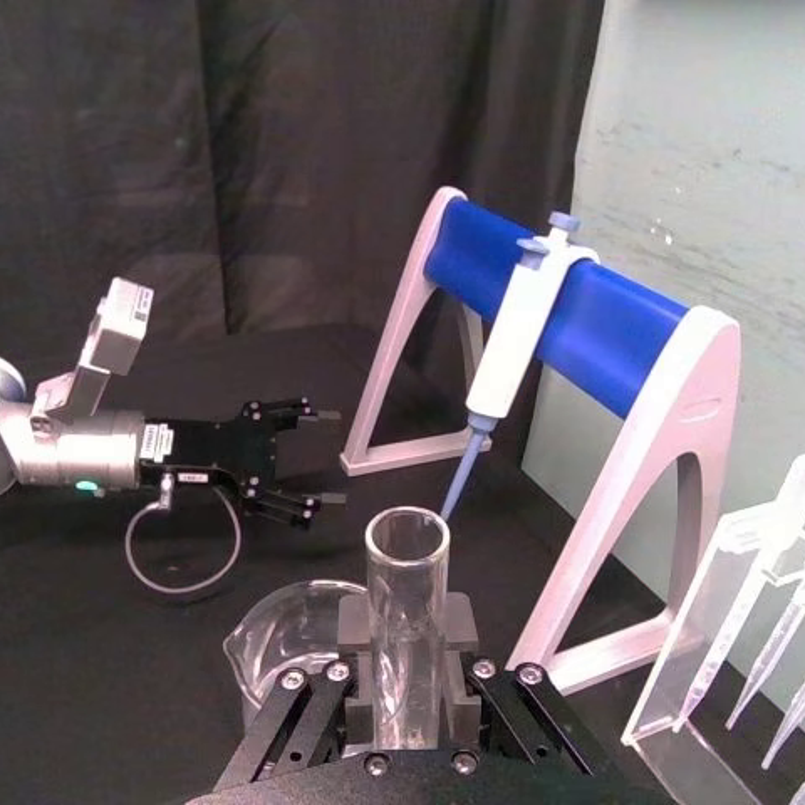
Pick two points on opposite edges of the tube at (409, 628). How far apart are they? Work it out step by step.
Actual span: about 1.5 cm
Edges: (369, 628), (443, 628)
Span in pixels = 443 - 369 = 74 px
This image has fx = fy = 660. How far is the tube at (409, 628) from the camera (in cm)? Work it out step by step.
Distance = focal length * actual span / span in pixels = 660 * 1.5 / 74 = 13.4 cm
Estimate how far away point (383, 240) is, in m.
0.912
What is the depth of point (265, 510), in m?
0.475
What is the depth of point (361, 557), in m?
0.555
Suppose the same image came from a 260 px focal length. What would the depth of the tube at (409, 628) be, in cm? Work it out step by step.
Distance = focal length * actual span / span in pixels = 260 * 1.5 / 74 = 5.3 cm
